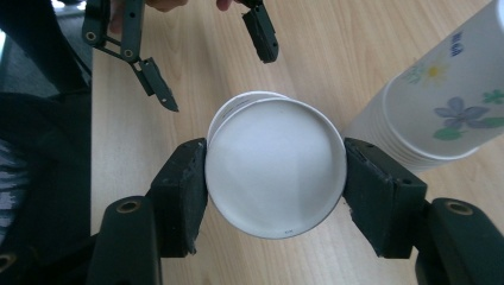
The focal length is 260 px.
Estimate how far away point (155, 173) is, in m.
0.26
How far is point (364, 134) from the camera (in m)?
0.21
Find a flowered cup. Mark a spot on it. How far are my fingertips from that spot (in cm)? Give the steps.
Where the fingertips would meet: pixel (271, 157), depth ≈ 11.2 cm
Flowered cup: pixel (438, 105), depth ≈ 14.3 cm
Forward = object depth − fingertip depth = 14.3 − 11.2 = 3.1 cm
Right of the fingertips ≈ 9.5 cm
Down from the fingertips ≈ -2.7 cm
Distance = √(forward² + right² + down²) = √(3.1² + 9.5² + (-2.7)²) = 10.4 cm
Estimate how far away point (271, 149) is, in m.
0.09
